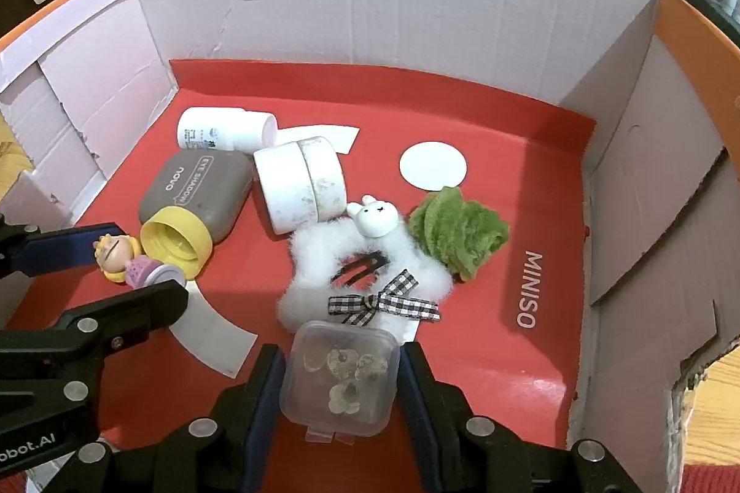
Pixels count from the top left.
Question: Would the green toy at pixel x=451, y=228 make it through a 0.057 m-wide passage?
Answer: Yes.

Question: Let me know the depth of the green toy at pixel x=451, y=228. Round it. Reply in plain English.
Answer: Around 0.13 m.

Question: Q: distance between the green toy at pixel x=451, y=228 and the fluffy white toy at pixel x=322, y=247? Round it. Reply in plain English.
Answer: Around 0.05 m, point to point.

